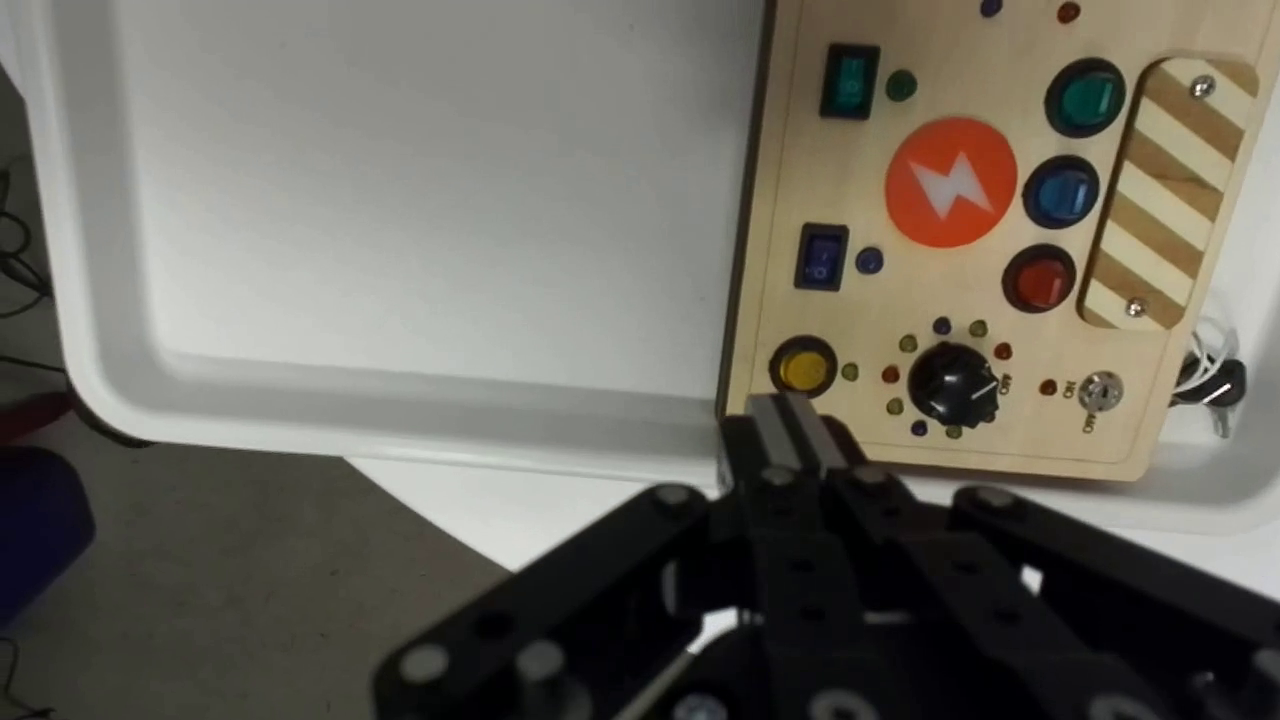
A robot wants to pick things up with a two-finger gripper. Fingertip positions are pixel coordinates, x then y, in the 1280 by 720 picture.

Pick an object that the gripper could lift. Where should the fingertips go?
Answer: [[1024, 186], [1112, 202]]

